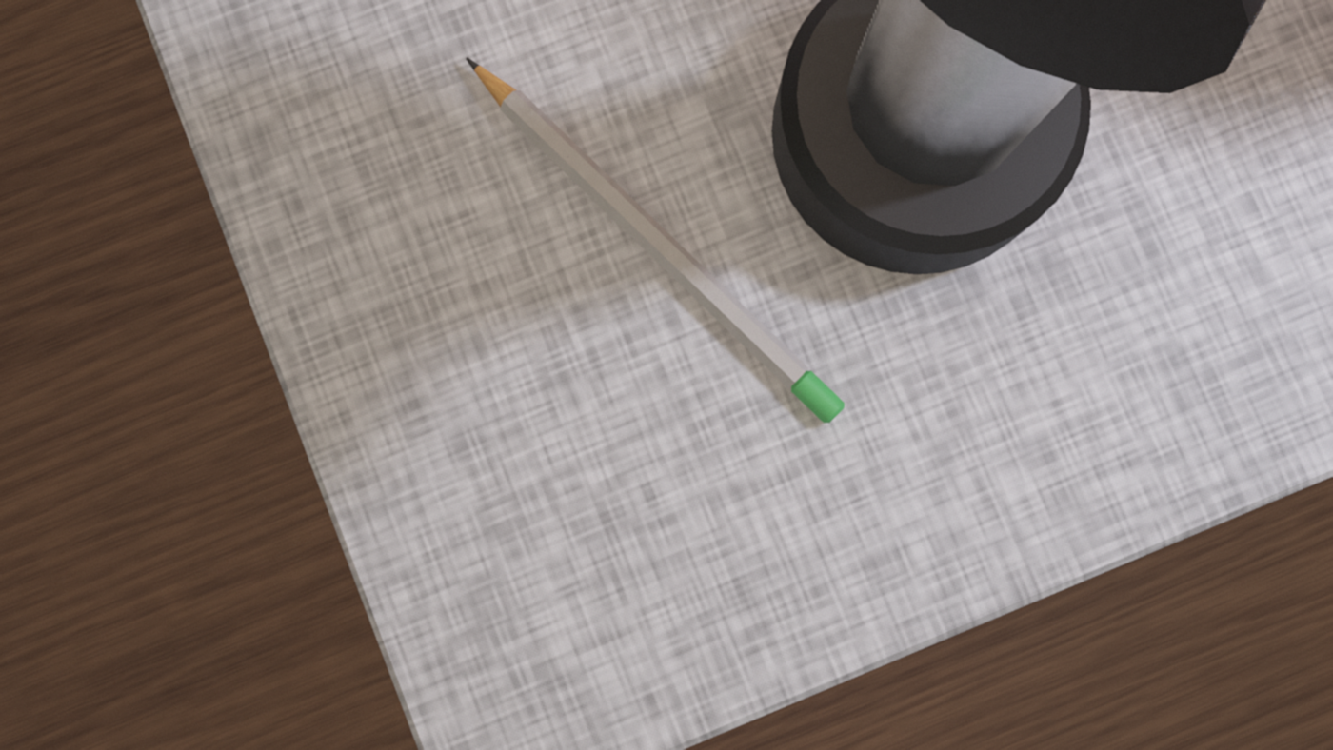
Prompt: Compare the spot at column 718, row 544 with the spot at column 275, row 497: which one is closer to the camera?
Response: That's the spot at column 718, row 544.

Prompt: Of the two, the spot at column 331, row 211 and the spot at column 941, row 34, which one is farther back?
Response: The spot at column 331, row 211 is more distant.

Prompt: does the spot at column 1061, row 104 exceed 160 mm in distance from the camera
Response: yes

